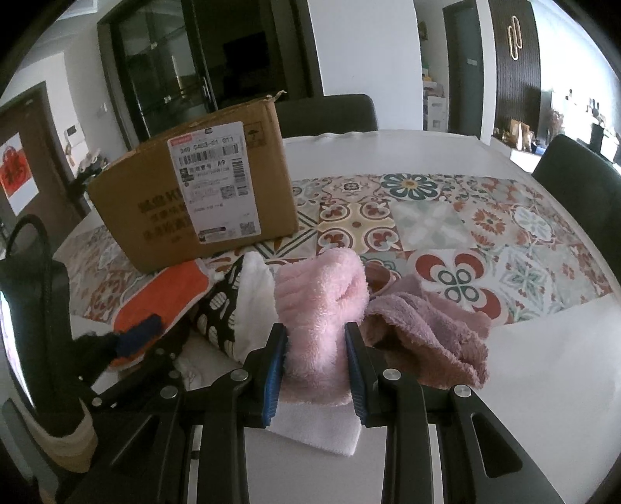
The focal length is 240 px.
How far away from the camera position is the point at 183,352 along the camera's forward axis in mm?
184

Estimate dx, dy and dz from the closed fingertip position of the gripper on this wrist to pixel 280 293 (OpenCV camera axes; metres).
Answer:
(-0.020, -0.022, 0.003)

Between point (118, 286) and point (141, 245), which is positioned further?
point (118, 286)

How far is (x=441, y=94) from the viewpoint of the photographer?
245.9cm

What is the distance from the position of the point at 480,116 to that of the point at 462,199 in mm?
2863

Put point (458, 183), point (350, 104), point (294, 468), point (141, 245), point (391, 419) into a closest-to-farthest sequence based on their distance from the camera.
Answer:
point (391, 419) < point (294, 468) < point (141, 245) < point (458, 183) < point (350, 104)

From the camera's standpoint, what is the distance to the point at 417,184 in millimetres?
330

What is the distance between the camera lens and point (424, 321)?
12.9 cm

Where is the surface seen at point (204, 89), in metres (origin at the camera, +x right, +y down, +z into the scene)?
(-0.738, -1.197, 1.151)

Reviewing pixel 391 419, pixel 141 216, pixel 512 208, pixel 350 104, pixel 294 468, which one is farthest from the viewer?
pixel 350 104

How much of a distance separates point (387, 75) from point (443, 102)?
7.814 ft

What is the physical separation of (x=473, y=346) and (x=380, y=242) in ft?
0.496

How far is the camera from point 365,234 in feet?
0.862

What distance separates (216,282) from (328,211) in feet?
0.569

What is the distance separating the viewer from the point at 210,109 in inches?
50.19

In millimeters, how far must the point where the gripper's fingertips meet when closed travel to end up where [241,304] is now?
55

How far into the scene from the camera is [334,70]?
1009 millimetres

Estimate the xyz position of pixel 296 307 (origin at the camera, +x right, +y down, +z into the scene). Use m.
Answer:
(-0.008, 0.019, 0.112)

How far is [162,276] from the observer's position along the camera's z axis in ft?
0.832

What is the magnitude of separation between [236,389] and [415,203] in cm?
30.5

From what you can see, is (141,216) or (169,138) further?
(141,216)

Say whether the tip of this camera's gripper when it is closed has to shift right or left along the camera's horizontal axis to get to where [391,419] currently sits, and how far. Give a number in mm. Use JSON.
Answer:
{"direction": "right", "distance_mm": 23}

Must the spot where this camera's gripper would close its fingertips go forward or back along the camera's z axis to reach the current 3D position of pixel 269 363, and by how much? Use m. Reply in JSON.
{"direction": "back", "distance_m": 0.045}

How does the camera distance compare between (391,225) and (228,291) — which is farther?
(391,225)

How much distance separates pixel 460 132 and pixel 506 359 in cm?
368.5

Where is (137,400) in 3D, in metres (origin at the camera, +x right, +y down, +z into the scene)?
(-0.100, 0.075, 0.091)

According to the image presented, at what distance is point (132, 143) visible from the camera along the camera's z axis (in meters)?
1.321
